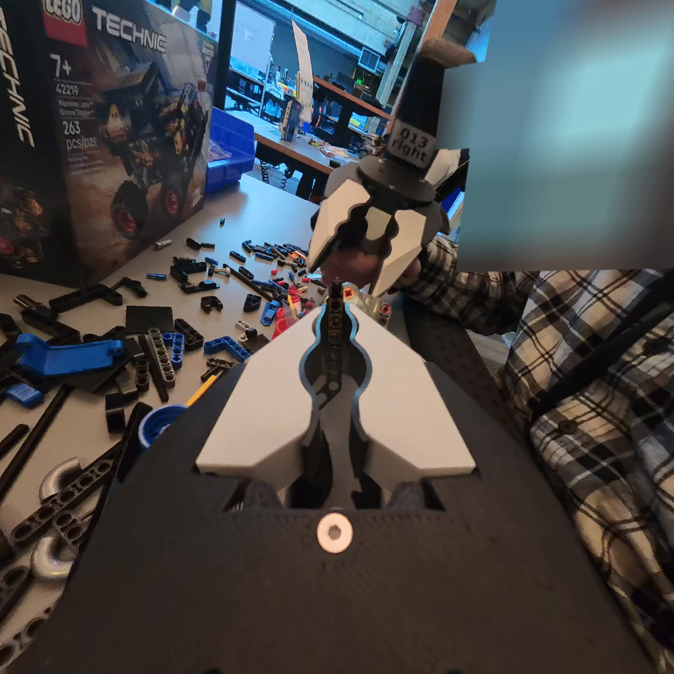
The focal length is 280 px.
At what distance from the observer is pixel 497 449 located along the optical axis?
67 mm

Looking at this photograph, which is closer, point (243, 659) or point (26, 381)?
point (243, 659)

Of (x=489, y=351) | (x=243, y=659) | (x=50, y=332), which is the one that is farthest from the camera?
(x=489, y=351)

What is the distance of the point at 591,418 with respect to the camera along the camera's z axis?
8.80 inches

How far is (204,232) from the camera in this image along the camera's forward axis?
37.9 centimetres

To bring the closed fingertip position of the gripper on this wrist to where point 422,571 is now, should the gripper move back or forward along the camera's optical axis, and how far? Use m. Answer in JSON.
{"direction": "back", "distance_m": 0.107}

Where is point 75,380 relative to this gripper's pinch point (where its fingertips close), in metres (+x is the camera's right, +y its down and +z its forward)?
(-0.156, 0.041, 0.016)

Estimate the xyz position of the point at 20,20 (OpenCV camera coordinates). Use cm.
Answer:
(-15.4, -15.4, 13.7)

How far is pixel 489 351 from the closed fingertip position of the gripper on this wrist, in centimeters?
35.8

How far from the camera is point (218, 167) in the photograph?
0.448 metres

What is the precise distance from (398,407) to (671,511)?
0.210 meters

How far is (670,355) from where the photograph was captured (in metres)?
0.189

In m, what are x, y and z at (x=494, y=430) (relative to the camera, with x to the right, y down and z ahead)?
(0.040, 0.024, 0.072)

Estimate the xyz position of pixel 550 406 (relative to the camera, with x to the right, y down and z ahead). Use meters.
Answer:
(0.193, 0.063, 0.256)

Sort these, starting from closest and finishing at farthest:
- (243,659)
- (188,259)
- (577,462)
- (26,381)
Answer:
(243,659), (26,381), (577,462), (188,259)

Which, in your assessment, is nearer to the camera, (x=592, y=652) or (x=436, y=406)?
(x=592, y=652)

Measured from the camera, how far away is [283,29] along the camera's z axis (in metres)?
4.853

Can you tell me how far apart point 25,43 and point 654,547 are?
0.449 metres

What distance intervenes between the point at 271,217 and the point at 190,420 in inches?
19.81

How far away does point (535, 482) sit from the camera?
0.198 feet

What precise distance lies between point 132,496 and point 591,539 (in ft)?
0.907

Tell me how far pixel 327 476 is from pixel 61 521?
13.2 centimetres

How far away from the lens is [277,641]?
1.51 inches

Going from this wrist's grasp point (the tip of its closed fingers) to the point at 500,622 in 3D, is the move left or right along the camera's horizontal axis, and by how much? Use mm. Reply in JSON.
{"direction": "right", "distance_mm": 23}

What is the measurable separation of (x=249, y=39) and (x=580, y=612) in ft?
20.731

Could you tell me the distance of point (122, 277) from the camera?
0.846ft
